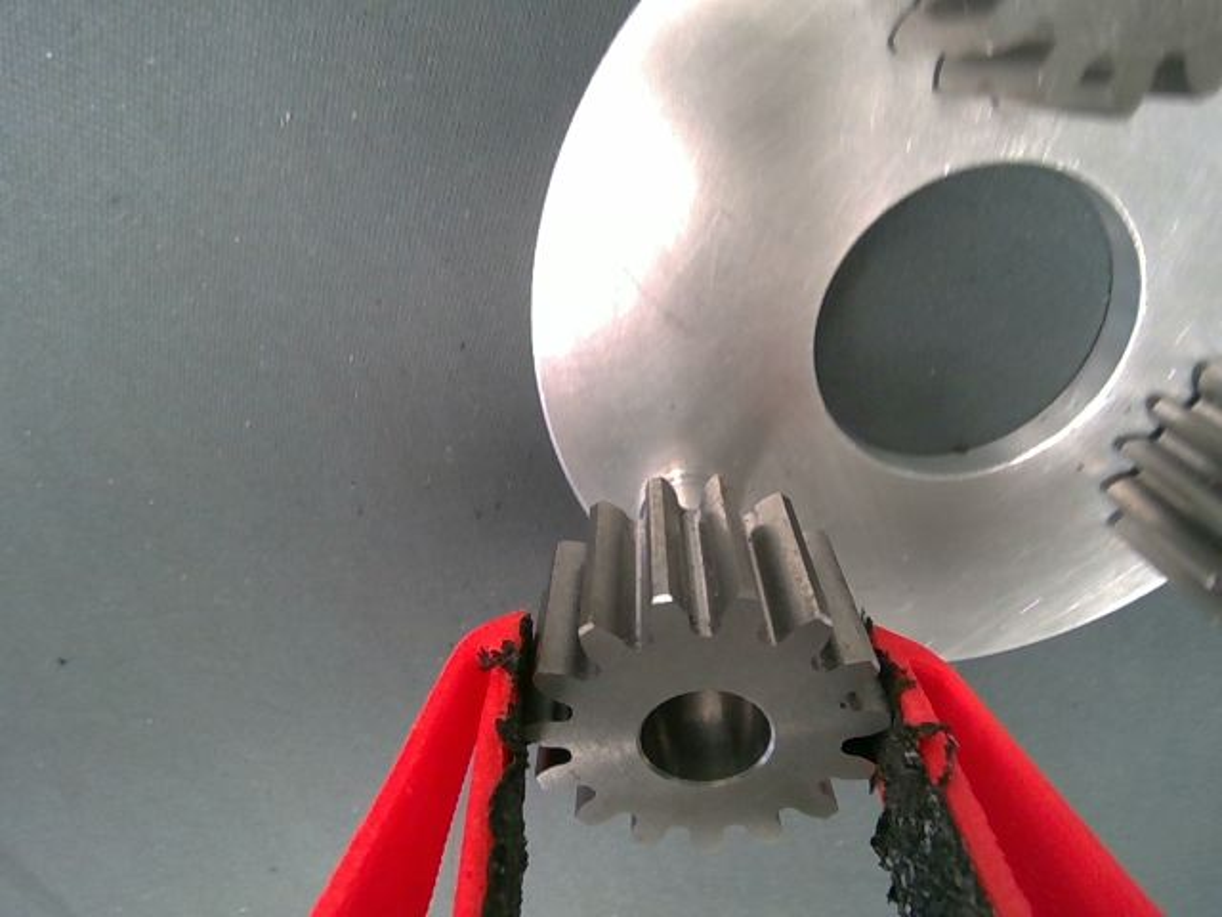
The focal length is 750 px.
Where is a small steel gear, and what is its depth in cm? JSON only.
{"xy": [707, 667], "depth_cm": 8.0}
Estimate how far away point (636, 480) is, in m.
0.129
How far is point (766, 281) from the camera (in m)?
0.113
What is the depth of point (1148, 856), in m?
0.196
